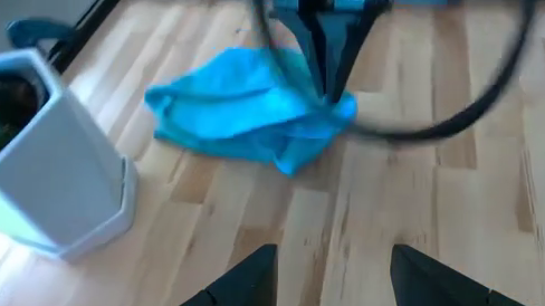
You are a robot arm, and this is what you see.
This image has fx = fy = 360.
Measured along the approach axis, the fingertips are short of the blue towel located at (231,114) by 28.8 centimetres.
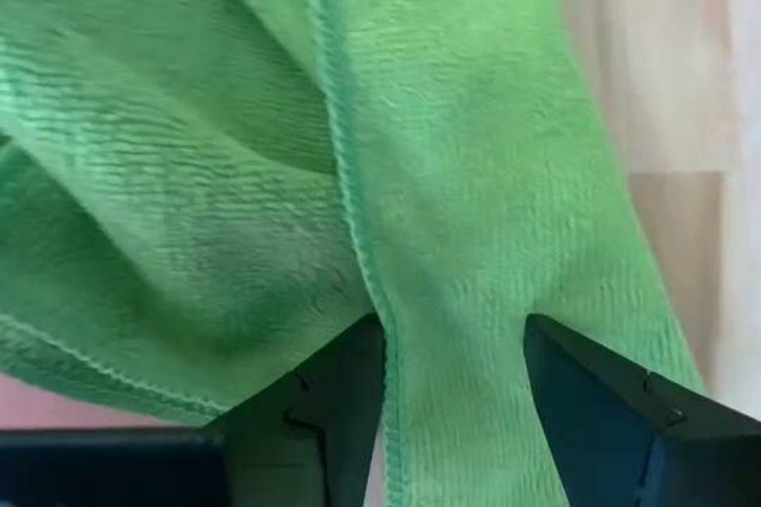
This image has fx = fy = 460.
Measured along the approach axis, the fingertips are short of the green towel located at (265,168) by 0.7 centimetres.
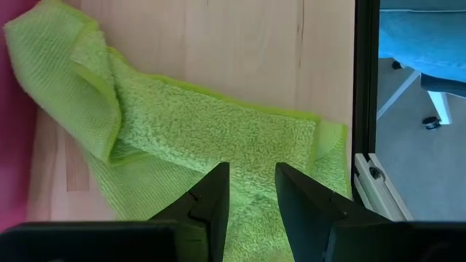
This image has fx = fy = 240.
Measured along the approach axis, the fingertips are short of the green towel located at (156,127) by 4.8 centimetres.
